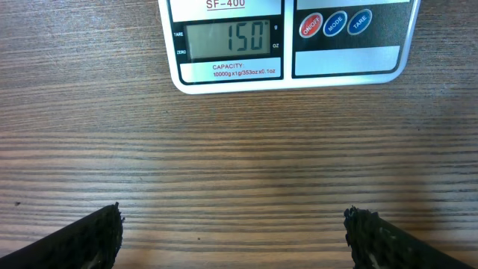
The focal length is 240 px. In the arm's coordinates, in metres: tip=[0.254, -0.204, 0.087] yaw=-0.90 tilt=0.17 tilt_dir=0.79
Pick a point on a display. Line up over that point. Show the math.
Display: at (240, 38)
Spot straight below the gripper: (241, 142)
Offset right in the picture ~ -0.001 m
Offset up in the picture ~ 0.073 m
Picture right, in the arm's axes = (cos(yaw), sin(yaw)) = (cos(-0.90), sin(-0.90)) = (0.622, -0.783)
Picture up, in the arm's axes = (-sin(yaw), cos(yaw)) = (0.783, 0.622)
Move = offset right * picture right + offset up * picture up = -0.001 * (0.622, -0.783) + 0.073 * (0.783, 0.622) = (0.057, 0.046) m
Target = tip + move = (0.254, -0.204) + (0.057, 0.046) = (0.311, -0.158) m
Distance to move = sqrt(0.057**2 + 0.046**2) = 0.073 m
Lined up before moving (within 0.02 m)? 0.073 >= 0.02, so no
